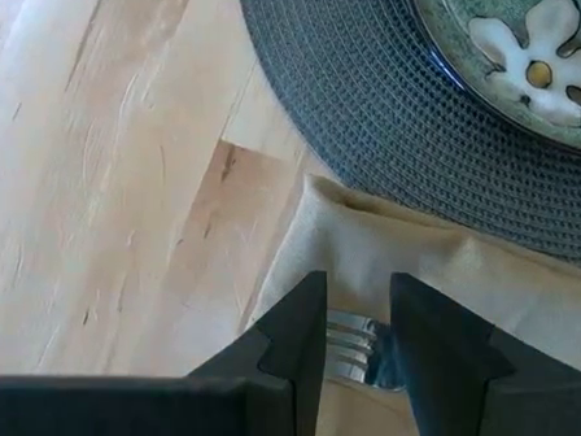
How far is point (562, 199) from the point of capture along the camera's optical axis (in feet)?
0.65

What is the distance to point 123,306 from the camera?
21.6cm

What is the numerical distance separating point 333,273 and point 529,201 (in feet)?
0.34

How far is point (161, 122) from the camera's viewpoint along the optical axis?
22.4 centimetres

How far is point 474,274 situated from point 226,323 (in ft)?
0.39

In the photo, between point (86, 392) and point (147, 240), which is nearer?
point (86, 392)

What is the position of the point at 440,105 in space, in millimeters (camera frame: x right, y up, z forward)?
(76, 57, 209)

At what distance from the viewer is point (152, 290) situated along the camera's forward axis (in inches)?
8.48

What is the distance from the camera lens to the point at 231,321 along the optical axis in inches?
8.24

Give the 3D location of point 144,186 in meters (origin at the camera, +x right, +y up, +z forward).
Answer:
(-0.075, 0.016, 0.222)

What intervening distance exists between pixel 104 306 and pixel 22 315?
4.3cm

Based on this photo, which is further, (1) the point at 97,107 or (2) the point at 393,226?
(1) the point at 97,107

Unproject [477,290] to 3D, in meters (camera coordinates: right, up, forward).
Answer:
(0.084, -0.032, 0.182)

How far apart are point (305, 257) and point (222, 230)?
48 mm

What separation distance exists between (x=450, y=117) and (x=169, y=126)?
14.5cm

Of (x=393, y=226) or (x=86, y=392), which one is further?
(x=393, y=226)

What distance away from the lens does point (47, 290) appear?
0.728 ft

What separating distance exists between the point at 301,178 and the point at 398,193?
4.9 centimetres

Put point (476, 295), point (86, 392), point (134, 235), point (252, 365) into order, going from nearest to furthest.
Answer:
point (86, 392) → point (252, 365) → point (476, 295) → point (134, 235)

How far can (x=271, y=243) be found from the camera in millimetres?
211

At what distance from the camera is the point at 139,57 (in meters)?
0.23

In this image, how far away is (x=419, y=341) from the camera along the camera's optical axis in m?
0.09

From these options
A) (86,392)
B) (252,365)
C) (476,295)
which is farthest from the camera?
(476,295)
